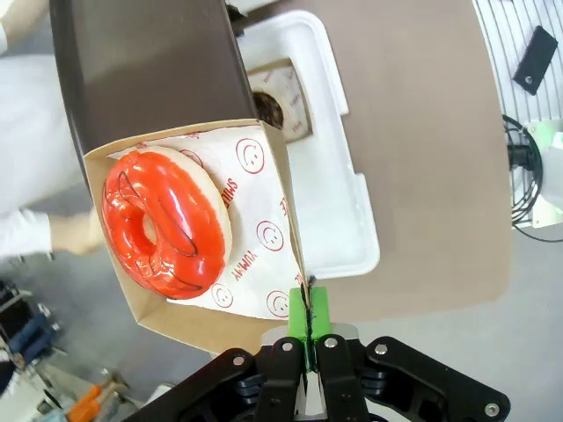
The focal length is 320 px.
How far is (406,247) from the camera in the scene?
546mm

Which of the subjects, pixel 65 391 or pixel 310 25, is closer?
pixel 310 25

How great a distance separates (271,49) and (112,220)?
415mm

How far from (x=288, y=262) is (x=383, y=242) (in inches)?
16.67

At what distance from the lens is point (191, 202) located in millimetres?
147

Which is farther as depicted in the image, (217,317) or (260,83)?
(260,83)

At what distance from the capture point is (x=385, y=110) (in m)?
0.471

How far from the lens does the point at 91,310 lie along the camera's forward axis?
2670 millimetres

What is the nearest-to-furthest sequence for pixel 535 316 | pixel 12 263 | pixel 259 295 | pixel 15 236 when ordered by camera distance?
pixel 259 295, pixel 15 236, pixel 535 316, pixel 12 263

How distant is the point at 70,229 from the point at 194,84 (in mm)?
418

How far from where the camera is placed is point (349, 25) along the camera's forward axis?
17.14 inches

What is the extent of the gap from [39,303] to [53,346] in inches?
36.67

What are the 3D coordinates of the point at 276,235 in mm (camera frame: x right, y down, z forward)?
(-2, 11, 168)

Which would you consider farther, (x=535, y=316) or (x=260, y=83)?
(x=535, y=316)

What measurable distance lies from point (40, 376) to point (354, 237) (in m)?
6.431

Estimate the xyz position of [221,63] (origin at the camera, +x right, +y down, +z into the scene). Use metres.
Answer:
(-0.059, -0.153, 0.294)

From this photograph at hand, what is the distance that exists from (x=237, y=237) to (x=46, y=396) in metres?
6.006

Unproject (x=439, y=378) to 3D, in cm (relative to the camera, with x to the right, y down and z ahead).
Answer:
(4.9, 5.0, 8.0)

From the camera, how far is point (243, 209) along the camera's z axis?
16.8 cm

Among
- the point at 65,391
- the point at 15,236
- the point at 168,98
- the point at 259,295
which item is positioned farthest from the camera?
the point at 65,391

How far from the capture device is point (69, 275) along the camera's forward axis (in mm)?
2562

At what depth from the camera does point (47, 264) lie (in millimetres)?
2665

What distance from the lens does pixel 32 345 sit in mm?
2685
